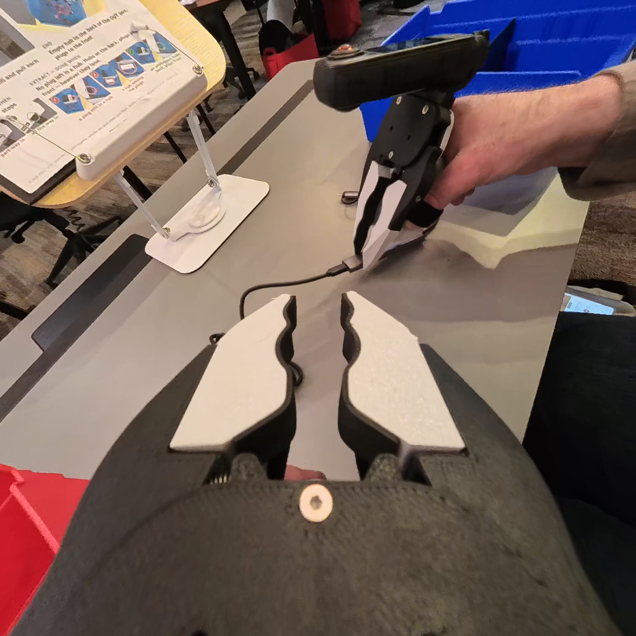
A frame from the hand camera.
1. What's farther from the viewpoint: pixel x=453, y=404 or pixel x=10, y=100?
pixel x=10, y=100
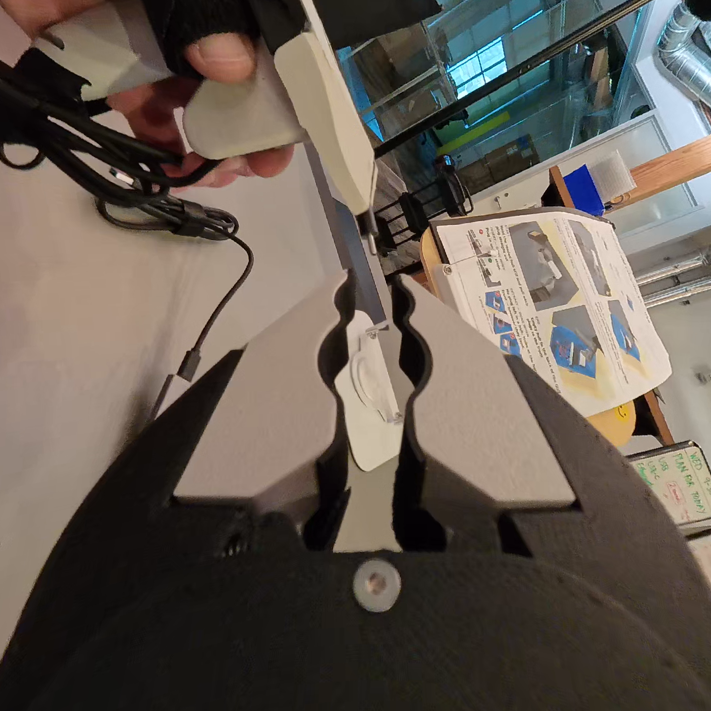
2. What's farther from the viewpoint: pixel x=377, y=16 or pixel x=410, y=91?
pixel x=410, y=91
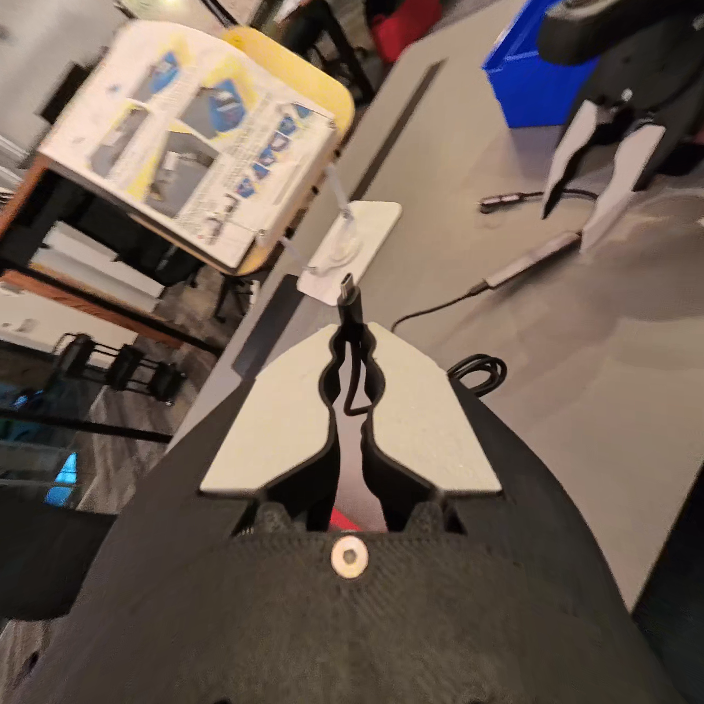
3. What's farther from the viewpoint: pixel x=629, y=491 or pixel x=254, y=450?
pixel x=629, y=491
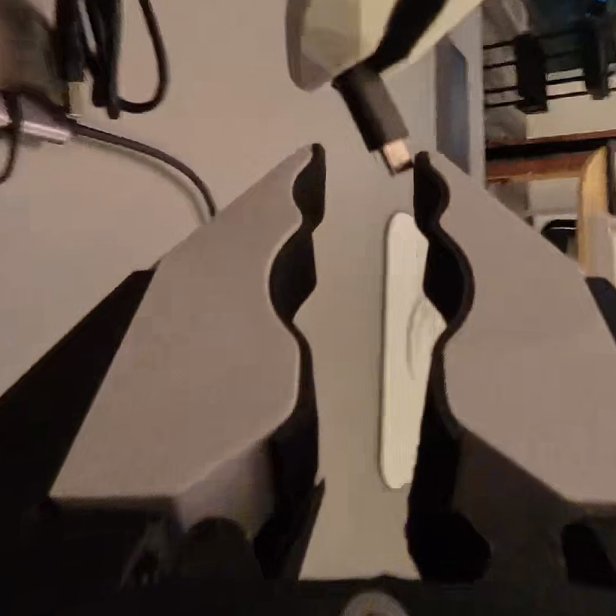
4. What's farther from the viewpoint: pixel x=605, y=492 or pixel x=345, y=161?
pixel x=345, y=161
